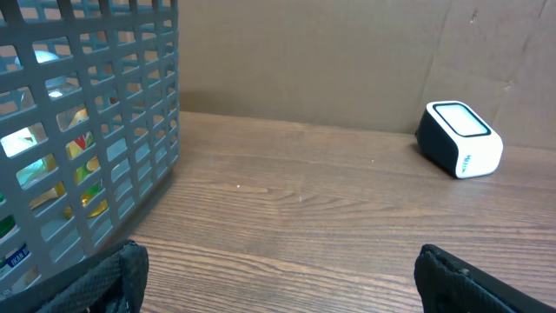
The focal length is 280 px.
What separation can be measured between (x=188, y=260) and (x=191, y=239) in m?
0.03

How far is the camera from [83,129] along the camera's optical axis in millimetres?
208

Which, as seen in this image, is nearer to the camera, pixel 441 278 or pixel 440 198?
pixel 441 278

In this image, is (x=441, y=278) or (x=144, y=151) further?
(x=144, y=151)

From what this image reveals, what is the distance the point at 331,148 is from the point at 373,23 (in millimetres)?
243

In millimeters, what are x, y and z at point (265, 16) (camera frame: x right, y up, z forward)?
(-27, 274, 550)

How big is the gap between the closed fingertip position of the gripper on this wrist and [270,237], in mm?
240

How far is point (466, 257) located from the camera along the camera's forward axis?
1.021ft

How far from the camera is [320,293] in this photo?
26.8cm

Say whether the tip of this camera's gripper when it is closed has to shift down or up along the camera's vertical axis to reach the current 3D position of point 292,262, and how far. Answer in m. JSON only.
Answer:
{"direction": "down", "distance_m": 0.077}

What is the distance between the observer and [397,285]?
0.28 meters

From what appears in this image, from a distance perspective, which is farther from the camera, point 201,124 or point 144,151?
point 201,124

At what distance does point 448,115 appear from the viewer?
471 millimetres

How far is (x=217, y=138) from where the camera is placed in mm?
546

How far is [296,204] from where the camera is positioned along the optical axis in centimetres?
38.0

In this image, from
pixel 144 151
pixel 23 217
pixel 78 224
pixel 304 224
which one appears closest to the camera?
pixel 23 217

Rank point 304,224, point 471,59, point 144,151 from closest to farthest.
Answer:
point 144,151 → point 304,224 → point 471,59

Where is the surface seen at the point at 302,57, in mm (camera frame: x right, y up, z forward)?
(48, 202, 574)

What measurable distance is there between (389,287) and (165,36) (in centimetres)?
34.3

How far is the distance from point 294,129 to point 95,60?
1.390 ft

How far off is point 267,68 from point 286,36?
0.246ft

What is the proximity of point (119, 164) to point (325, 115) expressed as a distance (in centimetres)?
44.7

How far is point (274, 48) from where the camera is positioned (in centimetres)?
57.6

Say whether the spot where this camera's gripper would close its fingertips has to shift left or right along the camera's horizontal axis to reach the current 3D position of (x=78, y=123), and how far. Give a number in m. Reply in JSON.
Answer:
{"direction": "left", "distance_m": 0.143}

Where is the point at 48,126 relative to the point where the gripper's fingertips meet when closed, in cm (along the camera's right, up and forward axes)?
(-14.7, 5.3, 8.4)

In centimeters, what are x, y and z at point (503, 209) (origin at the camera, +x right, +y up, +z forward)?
(31.1, -7.2, 38.7)

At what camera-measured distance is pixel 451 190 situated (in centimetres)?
42.2
